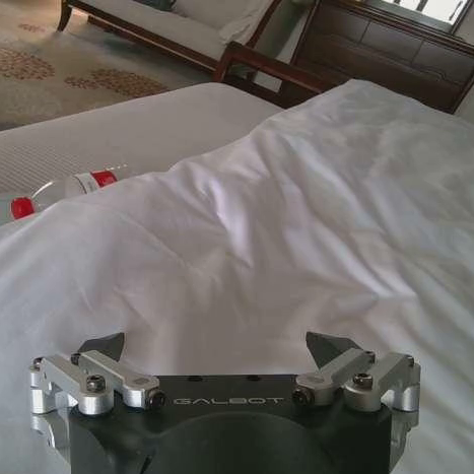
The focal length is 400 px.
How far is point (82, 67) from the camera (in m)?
2.661
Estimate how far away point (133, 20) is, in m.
2.968
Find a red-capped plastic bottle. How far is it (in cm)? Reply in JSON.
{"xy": [76, 185], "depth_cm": 56.4}
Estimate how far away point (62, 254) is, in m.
0.251
